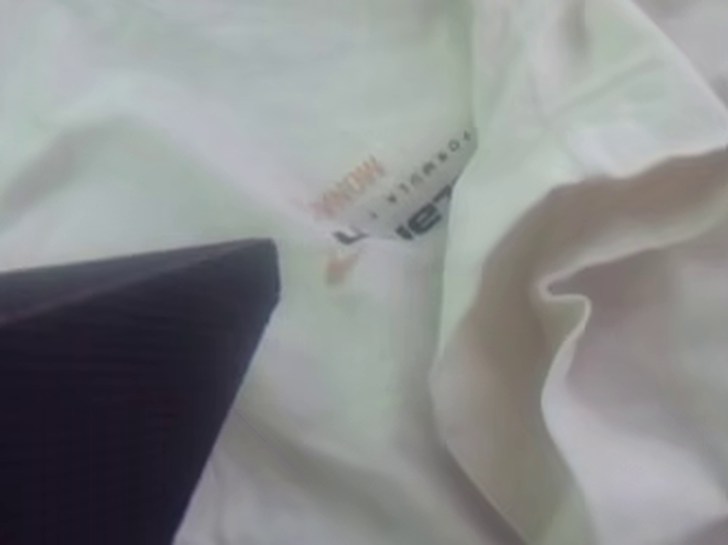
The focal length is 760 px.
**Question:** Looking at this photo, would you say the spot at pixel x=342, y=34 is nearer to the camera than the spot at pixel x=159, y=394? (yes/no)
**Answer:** No

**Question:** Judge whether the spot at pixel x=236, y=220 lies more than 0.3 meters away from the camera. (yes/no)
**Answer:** No

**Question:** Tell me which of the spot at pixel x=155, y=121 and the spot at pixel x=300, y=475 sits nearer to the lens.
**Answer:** The spot at pixel x=300, y=475

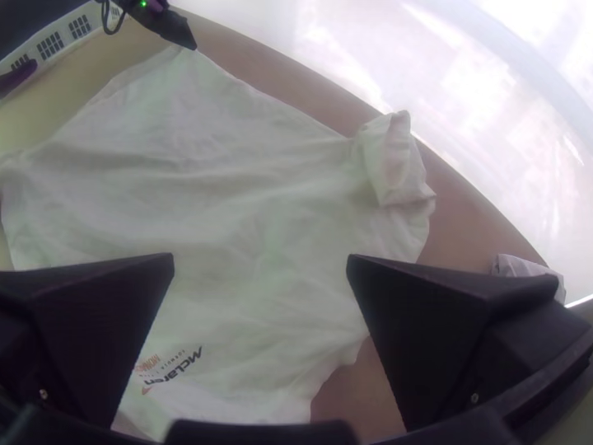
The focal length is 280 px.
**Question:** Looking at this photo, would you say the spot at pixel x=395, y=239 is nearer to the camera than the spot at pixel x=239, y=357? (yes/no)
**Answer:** No

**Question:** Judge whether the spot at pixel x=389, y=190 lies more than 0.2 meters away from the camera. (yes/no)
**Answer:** Yes

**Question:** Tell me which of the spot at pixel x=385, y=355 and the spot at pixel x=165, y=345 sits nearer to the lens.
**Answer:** The spot at pixel x=385, y=355

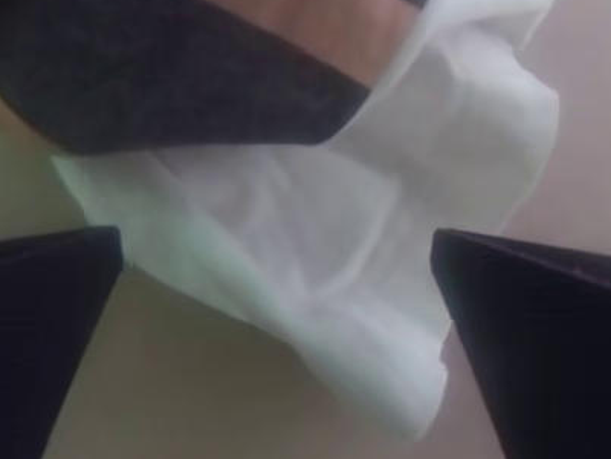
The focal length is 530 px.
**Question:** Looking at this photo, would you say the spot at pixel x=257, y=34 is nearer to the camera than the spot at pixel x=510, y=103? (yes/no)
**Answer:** Yes

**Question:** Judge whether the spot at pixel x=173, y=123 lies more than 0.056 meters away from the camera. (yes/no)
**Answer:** Yes

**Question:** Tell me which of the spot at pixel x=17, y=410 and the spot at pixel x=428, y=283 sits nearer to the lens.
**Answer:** The spot at pixel x=17, y=410

